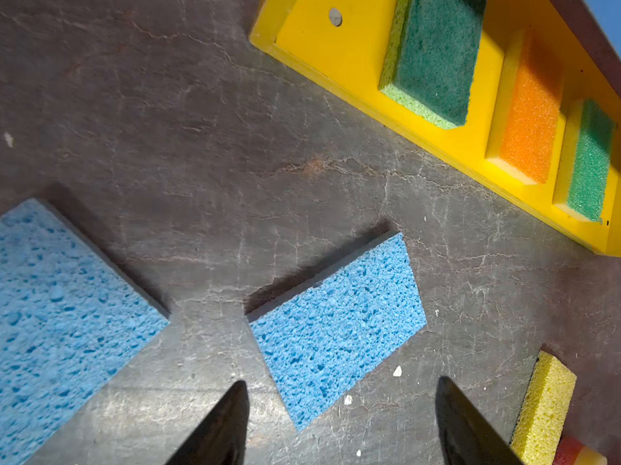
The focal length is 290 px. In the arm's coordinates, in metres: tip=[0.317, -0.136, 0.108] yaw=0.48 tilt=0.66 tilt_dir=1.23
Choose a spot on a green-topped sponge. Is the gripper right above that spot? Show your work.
Green-topped sponge: pixel (589, 125)
Where the gripper would land: (266, 319)
Gap right in the picture ≈ 0.355 m
Gap up in the picture ≈ 0.151 m
Picture right, in the arm's axes = (cos(yaw), sin(yaw)) = (cos(0.48), sin(0.48)) = (0.887, 0.462)
Picture up, in the arm's axes = (-sin(yaw), cos(yaw)) = (-0.462, 0.887)
Move = gap right × picture right + gap up × picture up = 0.355 × (0.887, 0.462) + 0.151 × (-0.462, 0.887) = (0.245, 0.298) m
New position = tip + move = (0.317, -0.136) + (0.245, 0.298) = (0.562, 0.162) m
Length of the move = √(0.245² + 0.298²) = 0.386 m
Lined up (within 0.02 m)? 0.386 ≥ 0.02, so no
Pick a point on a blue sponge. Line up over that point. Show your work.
Blue sponge: pixel (43, 318)
Where the gripper would land: (266, 319)
Gap right in the picture ≈ -0.093 m
Gap up in the picture ≈ 0.016 m
Picture right, in the arm's axes = (cos(yaw), sin(yaw)) = (cos(0.48), sin(0.48)) = (0.887, 0.462)
Picture up, in the arm's axes = (-sin(yaw), cos(yaw)) = (-0.462, 0.887)
Move = gap right × picture right + gap up × picture up = -0.093 × (0.887, 0.462) + 0.016 × (-0.462, 0.887) = (-0.090, -0.029) m
New position = tip + move = (0.317, -0.136) + (-0.090, -0.029) = (0.227, -0.165) m
Length of the move = √((-0.090)² + (-0.029)²) = 0.095 m
Lined up to begin with (within 0.02 m)? 0.095 ≥ 0.02, so no
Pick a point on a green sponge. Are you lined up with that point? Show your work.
Green sponge: pixel (427, 77)
Where the gripper would land: (266, 319)
Gap right in the picture ≈ 0.106 m
Gap up in the picture ≈ 0.145 m
Picture right, in the arm's axes = (cos(yaw), sin(yaw)) = (cos(0.48), sin(0.48)) = (0.887, 0.462)
Picture up, in the arm's axes = (-sin(yaw), cos(yaw)) = (-0.462, 0.887)
Move = gap right × picture right + gap up × picture up = 0.106 × (0.887, 0.462) + 0.145 × (-0.462, 0.887) = (0.027, 0.178) m
New position = tip + move = (0.317, -0.136) + (0.027, 0.178) = (0.344, 0.042) m
Length of the move = √(0.027² + 0.178²) = 0.180 m
Lined up (within 0.02 m)? 0.180 ≥ 0.02, so no
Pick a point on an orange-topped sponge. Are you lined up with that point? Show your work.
Orange-topped sponge: pixel (529, 93)
Where the gripper would land: (266, 319)
Gap right in the picture ≈ 0.232 m
Gap up in the picture ≈ 0.159 m
Picture right, in the arm's axes = (cos(yaw), sin(yaw)) = (cos(0.48), sin(0.48)) = (0.887, 0.462)
Picture up, in the arm's axes = (-sin(yaw), cos(yaw)) = (-0.462, 0.887)
Move = gap right × picture right + gap up × picture up = 0.232 × (0.887, 0.462) + 0.159 × (-0.462, 0.887) = (0.132, 0.248) m
New position = tip + move = (0.317, -0.136) + (0.132, 0.248) = (0.449, 0.112) m
Length of the move = √(0.132² + 0.248²) = 0.281 m
Lined up (within 0.02 m)? 0.281 ≥ 0.02, so no
